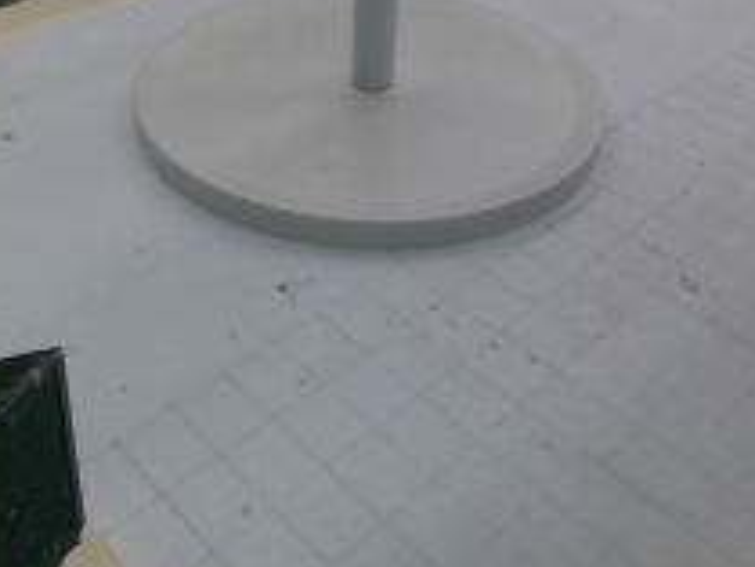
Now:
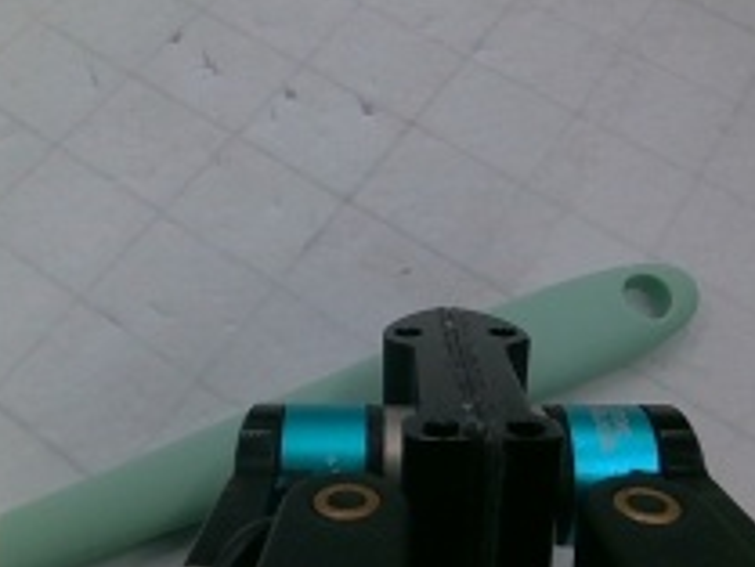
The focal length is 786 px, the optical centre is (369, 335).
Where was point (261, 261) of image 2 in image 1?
[471, 427]
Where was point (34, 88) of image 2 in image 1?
[357, 322]
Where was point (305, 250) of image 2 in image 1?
[495, 426]
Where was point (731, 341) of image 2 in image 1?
[729, 512]
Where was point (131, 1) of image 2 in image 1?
[410, 286]
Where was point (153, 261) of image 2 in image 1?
[414, 417]
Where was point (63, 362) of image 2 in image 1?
[365, 457]
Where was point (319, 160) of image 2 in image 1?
[506, 382]
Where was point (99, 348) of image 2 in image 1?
[383, 454]
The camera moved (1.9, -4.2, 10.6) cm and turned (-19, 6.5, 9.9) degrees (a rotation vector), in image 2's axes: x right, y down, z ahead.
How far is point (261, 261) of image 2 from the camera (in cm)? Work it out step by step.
Same point in image 1: (471, 427)
Lens distortion: small
With the camera's turn undone = (471, 427) rotated by (19, -6.5, -9.9) degrees = (374, 153)
Shift in x = 374 - 261 = 113 px
Pixels from centre = 374 - 369 = 5 px
Depth = (focal length * move right - pixels from centre * move ahead) / shift = (786 * 1.9 - 5 * 10.6) / 113 = (1493.4 - 53) / 113 = 1440.4 / 113 = 12.7 cm
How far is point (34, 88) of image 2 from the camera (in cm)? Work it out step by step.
Same point in image 1: (357, 322)
Lens distortion: small
With the camera's turn undone = (357, 322) rotated by (19, -6.5, -9.9) degrees = (237, 60)
Shift in x = 237 - 34 = 203 px
Pixels from centre = 237 - 369 = -132 px
Depth = (focal length * move right - pixels from centre * move ahead) / shift = (786 * 1.9 - (-132) * 10.6) / 203 = (1493.4 - (-1399.2)) / 203 = 2892.6 / 203 = 14.2 cm
